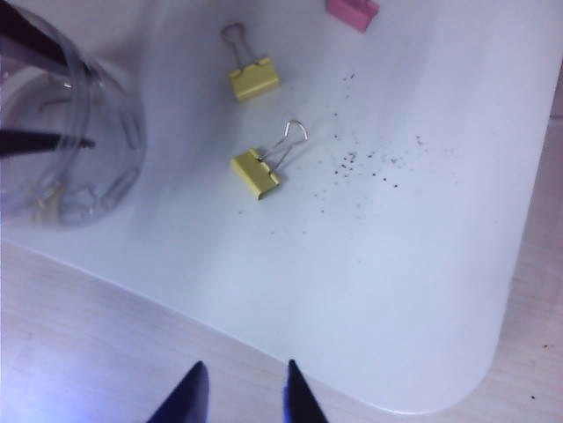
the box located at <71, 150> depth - 9 in
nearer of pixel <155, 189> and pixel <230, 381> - Pixel <155, 189>
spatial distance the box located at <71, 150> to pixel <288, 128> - 5 in
